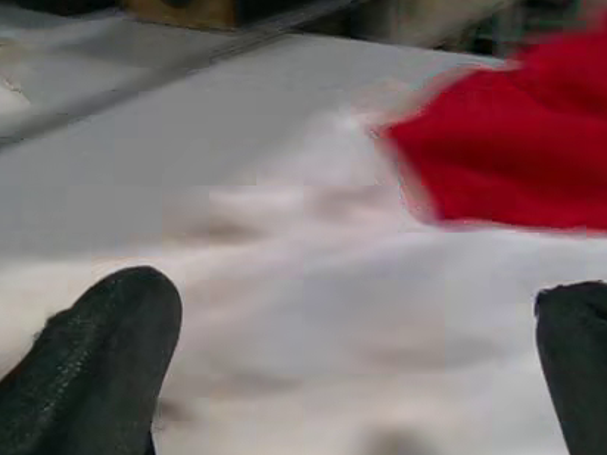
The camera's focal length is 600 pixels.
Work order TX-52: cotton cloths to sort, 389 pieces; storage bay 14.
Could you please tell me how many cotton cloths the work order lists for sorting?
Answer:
389 pieces
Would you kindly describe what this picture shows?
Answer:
A blurry close-up shows crumpled whitish fabric and a piece of red fabric on a pale grey surface, with dark gripper fingers at the lower left and right.
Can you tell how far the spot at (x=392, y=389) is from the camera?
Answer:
16.2cm
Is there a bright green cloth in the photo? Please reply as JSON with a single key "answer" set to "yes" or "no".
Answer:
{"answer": "no"}
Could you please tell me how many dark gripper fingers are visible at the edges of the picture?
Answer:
There are two dark gripper fingers visible.
